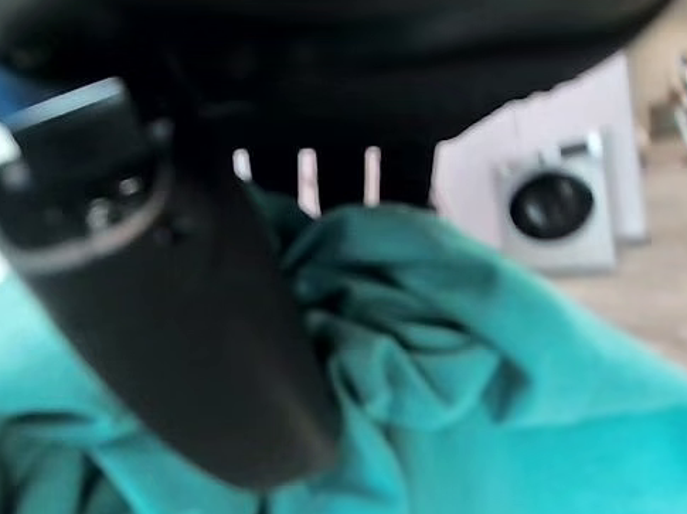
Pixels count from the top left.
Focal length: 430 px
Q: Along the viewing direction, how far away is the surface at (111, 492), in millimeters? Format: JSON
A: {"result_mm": 80}
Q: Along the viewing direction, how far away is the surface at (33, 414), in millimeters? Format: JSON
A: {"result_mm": 76}
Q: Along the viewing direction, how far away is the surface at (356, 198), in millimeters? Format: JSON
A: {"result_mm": 120}
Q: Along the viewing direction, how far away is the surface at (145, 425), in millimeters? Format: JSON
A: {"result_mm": 63}
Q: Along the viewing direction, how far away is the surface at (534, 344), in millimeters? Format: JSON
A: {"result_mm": 86}
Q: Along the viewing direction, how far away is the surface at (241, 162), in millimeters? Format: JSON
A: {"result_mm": 101}
